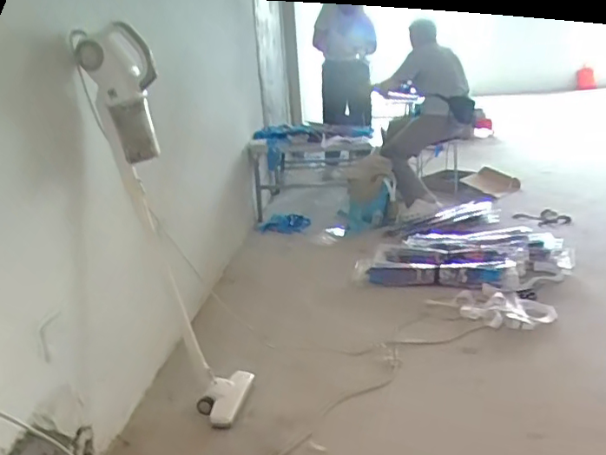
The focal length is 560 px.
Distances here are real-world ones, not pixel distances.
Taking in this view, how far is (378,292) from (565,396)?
92.1 centimetres

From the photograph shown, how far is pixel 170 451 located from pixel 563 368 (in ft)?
3.368

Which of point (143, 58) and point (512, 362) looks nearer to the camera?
point (143, 58)

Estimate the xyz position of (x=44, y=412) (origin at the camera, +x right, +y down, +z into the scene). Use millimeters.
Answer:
(-545, 391, 1171)

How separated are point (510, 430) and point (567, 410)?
0.474 feet

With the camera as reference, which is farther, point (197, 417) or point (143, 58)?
point (197, 417)

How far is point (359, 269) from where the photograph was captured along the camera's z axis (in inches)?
90.16

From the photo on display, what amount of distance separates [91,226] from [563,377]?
123.6 centimetres

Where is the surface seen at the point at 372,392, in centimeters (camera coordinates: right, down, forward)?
(19.8, 47.3, 159.0)

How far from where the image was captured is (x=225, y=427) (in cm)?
149.1

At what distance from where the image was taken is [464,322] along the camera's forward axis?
1.888 metres

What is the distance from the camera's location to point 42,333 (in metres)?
1.169

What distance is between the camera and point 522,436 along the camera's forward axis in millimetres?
1347

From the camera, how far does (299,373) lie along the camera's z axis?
1650 millimetres

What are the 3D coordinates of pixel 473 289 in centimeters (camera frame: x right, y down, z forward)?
(63.7, 23.2, 207.5)

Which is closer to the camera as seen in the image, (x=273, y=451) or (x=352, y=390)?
(x=273, y=451)

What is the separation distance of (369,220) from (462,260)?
0.724 metres

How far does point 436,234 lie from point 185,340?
1332 millimetres

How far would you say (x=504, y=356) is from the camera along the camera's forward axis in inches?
65.37

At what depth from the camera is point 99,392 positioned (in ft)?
4.728

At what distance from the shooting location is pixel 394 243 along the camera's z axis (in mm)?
2438
